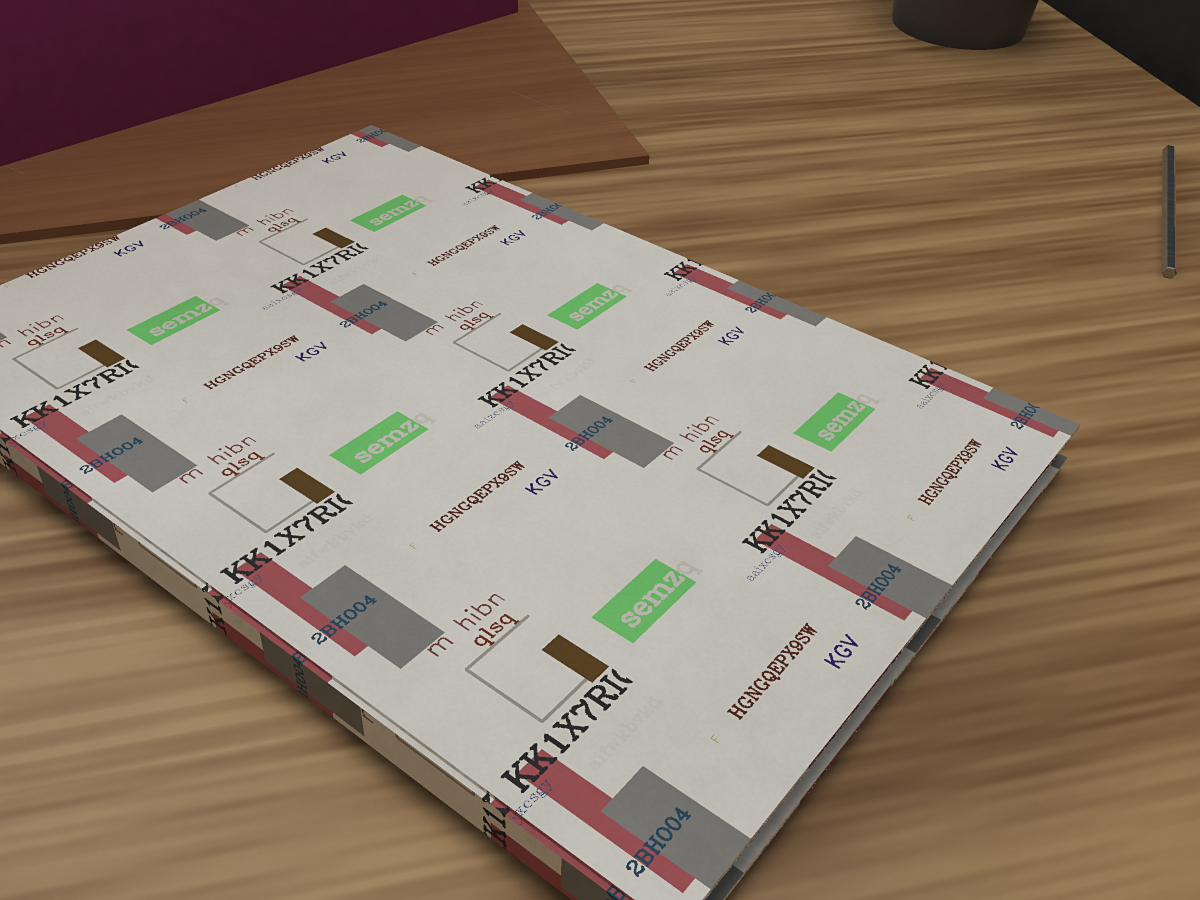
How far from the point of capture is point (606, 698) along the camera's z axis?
0.194m

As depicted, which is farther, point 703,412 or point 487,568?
point 703,412

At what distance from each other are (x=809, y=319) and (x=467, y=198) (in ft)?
0.327

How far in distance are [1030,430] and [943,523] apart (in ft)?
0.126

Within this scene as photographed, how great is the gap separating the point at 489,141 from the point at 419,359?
130 millimetres

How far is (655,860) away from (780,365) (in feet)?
0.414

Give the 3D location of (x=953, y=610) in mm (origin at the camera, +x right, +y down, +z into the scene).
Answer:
(67, 31, 229)

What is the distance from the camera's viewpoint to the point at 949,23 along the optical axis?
44.4cm

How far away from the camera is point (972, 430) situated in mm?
251

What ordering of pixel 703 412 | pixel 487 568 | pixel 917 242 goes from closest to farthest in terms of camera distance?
1. pixel 487 568
2. pixel 703 412
3. pixel 917 242

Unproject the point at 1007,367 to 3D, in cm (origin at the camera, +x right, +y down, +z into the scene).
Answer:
(9.9, -2.0, 29.1)

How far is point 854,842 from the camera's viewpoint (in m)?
0.190

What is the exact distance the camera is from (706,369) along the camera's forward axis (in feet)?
0.866

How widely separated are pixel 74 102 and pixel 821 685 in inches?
11.14

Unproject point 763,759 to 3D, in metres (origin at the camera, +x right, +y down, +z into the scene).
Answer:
(0.025, 0.048, 0.186)

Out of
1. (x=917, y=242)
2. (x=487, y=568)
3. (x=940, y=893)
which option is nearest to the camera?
(x=940, y=893)

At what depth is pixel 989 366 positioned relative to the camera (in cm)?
29.1

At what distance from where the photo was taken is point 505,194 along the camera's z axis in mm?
322

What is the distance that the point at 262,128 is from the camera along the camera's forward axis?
0.371 m

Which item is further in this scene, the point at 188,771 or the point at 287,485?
the point at 287,485

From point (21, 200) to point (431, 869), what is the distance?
0.240m

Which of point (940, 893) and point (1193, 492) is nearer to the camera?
point (940, 893)

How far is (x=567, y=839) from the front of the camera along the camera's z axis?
174 millimetres
